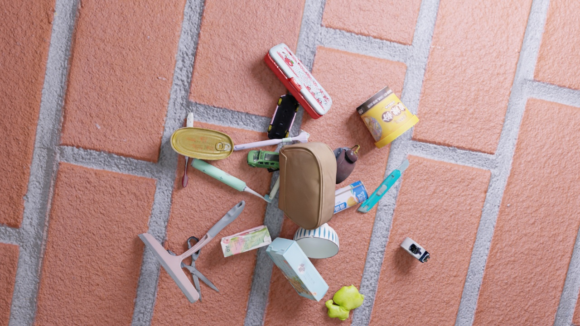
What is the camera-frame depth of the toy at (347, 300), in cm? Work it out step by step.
Edges: (329, 316), (357, 289)
Real span across the line of sight: about 10.4 cm
Apparent span = sqrt((357 - 329)^2 + (316 - 289)^2) = 39 px
Focal length: about 420 px
Distance = focal length * real span / apparent span = 420 * 10.4 / 39 = 112.0 cm
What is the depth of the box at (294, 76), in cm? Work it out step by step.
Edges: (270, 48), (325, 113)
Real span across the line of sight: about 20.7 cm
Apparent span = sqrt((325 - 270)^2 + (113 - 48)^2) = 85 px
Distance = focal length * real span / apparent span = 420 * 20.7 / 85 = 102.3 cm
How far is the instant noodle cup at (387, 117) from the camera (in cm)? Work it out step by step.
Edges: (375, 144), (416, 115)
Real span across the line of sight: about 12.3 cm
Apparent span = sqrt((416 - 375)^2 + (144 - 115)^2) = 50 px
Distance = focal length * real span / apparent span = 420 * 12.3 / 50 = 103.3 cm
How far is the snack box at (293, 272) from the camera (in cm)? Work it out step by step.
Edges: (274, 239), (320, 300)
Real span across the line of sight: about 18.8 cm
Apparent span = sqrt((320 - 274)^2 + (300 - 239)^2) = 76 px
Distance = focal length * real span / apparent span = 420 * 18.8 / 76 = 103.9 cm
